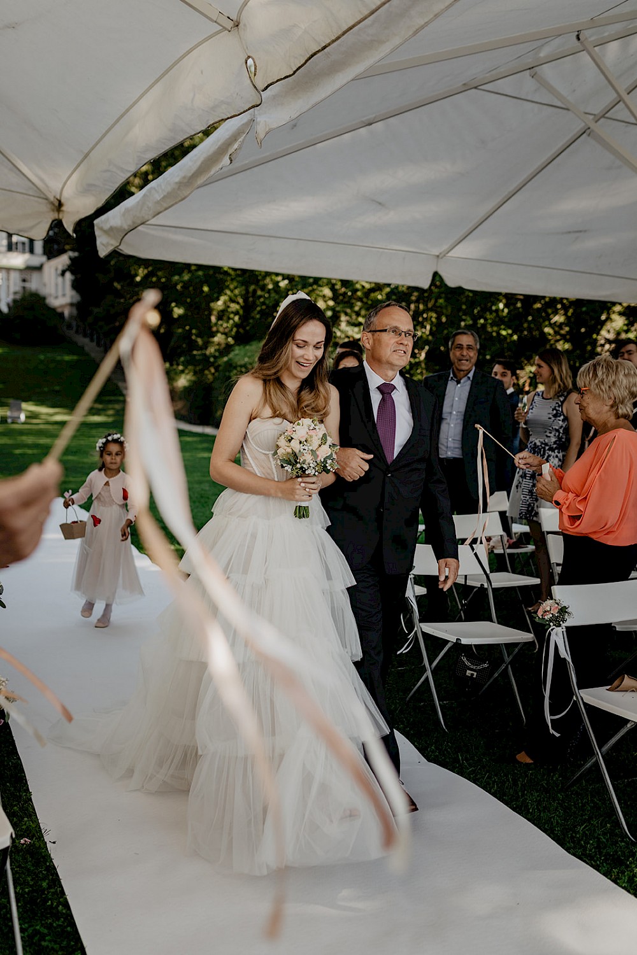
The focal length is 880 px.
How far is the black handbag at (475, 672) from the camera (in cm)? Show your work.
Edge pixels: (472, 651), (472, 688)
Physical size ≈ 23.2 cm
Size in pixels = 688 - 651 = 37 px
Distance from the camera = focal length × physical size / size in pixels = 880 × 23.2 / 37 = 551.8 cm
